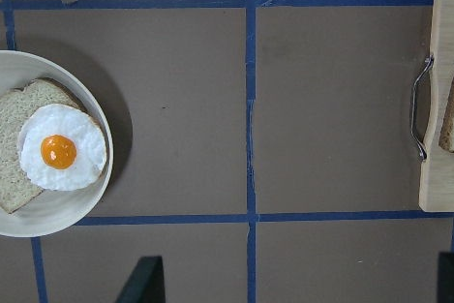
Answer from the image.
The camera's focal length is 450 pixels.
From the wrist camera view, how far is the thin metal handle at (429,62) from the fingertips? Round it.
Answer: 36 cm
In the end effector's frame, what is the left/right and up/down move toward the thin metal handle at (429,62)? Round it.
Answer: right by 16 cm, then up by 6 cm
